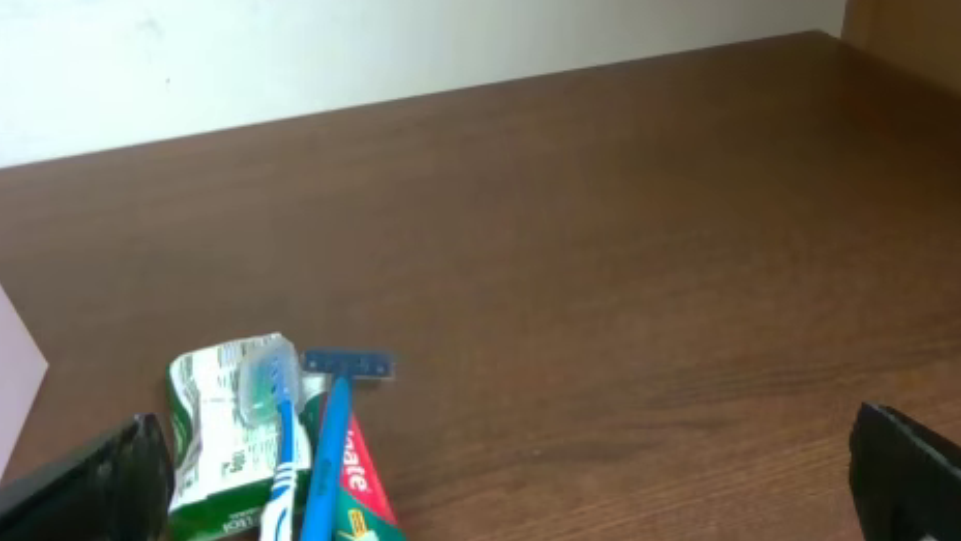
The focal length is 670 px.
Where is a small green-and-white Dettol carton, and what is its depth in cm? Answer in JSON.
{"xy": [222, 450], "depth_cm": 26.7}
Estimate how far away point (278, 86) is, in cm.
59.0
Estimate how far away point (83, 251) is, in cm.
44.7
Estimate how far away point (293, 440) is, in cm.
26.6
